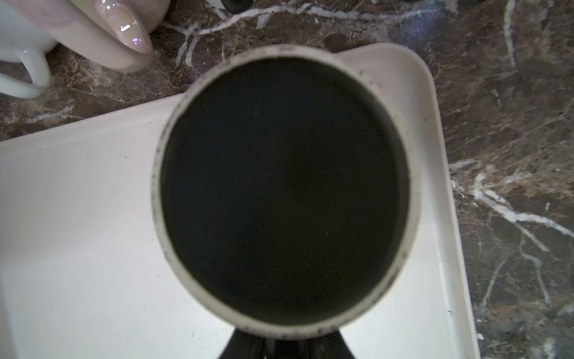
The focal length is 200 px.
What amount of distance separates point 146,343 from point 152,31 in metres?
0.242

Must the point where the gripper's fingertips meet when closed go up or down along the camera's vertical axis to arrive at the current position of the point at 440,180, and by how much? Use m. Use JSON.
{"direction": "up", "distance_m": 0.048}

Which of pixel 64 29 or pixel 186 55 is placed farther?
pixel 186 55

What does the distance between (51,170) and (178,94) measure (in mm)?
129

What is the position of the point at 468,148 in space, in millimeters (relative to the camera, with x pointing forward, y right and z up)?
(145, 131, 19)

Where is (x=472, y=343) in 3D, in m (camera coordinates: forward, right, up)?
(0.135, 0.126, -0.105)

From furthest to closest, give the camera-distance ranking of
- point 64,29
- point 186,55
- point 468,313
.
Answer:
point 186,55
point 468,313
point 64,29

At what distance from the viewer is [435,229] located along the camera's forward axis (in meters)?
0.145

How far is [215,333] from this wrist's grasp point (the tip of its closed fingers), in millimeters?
113

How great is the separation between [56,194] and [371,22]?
0.943 feet

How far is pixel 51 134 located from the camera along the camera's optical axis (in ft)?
0.531

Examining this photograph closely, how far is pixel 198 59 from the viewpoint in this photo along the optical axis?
6.33 inches

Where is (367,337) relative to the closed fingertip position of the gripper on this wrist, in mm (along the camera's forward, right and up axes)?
(58, 63, -63)

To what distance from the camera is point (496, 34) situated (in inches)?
5.53

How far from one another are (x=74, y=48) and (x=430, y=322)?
26.9 cm

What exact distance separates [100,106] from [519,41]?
32.3 centimetres

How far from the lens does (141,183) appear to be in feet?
0.542

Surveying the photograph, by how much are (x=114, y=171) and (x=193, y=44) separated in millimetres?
118

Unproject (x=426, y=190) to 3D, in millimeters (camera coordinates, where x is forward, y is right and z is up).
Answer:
(145, 101, -9)

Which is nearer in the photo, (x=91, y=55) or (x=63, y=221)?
(x=91, y=55)

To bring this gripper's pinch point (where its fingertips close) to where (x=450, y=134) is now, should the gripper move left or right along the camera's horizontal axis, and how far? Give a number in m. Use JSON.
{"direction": "right", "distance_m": 0.120}

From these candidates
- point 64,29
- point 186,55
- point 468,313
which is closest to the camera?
point 64,29

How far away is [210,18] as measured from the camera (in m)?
0.159

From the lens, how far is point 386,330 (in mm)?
151

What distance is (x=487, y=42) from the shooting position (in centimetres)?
14.1

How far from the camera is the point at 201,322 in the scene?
165 millimetres
